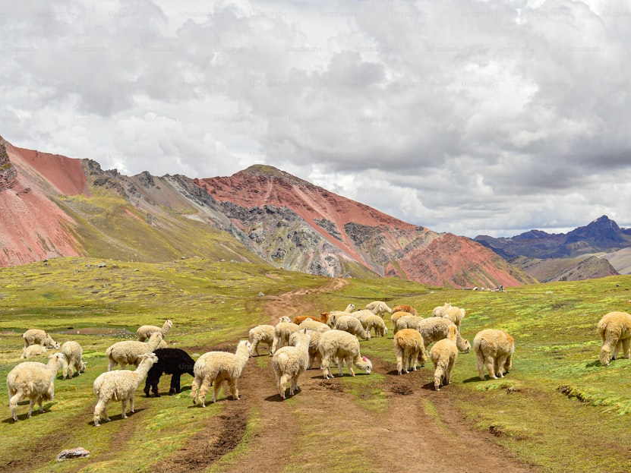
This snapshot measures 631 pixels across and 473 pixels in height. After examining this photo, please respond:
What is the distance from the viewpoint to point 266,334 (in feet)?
134

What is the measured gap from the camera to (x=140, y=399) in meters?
28.3

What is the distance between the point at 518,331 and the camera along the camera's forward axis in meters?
45.0

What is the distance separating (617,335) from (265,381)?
22.3m

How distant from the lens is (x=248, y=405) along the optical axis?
24.6 m

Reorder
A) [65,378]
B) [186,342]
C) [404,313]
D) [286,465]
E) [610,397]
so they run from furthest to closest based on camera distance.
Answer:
[186,342] → [404,313] → [65,378] → [610,397] → [286,465]

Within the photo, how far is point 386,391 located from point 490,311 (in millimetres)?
37988

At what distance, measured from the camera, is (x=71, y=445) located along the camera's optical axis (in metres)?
20.3

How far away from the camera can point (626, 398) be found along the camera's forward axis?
749 inches

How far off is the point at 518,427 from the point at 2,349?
64.0 metres

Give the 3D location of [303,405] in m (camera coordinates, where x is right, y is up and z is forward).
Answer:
(-0.63, -9.06, 23.76)

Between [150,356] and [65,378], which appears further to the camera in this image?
[65,378]

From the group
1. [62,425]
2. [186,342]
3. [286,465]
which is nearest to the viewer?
[286,465]

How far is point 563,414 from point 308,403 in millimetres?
12415

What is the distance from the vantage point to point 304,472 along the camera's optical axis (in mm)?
14561

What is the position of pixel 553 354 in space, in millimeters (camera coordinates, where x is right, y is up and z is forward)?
(17746, -8863, 32561)

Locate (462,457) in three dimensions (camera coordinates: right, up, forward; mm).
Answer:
(5221, -7869, 15628)

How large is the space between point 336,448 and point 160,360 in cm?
1683

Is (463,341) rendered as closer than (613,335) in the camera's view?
No

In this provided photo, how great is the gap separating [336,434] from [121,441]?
9.80 metres

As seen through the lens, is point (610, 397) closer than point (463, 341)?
Yes

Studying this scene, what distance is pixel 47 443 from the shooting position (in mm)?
20751

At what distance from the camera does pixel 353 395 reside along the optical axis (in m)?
26.1
